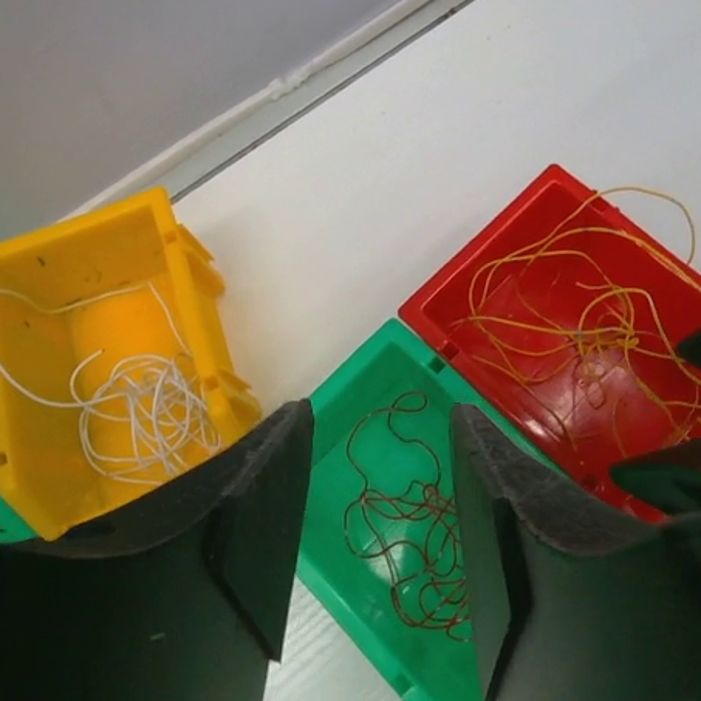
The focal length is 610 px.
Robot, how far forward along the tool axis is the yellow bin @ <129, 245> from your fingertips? 0.20 m
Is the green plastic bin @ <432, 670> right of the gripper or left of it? right
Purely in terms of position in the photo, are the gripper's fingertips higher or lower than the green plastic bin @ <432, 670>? higher
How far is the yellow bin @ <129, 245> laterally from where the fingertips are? 0.16 m left
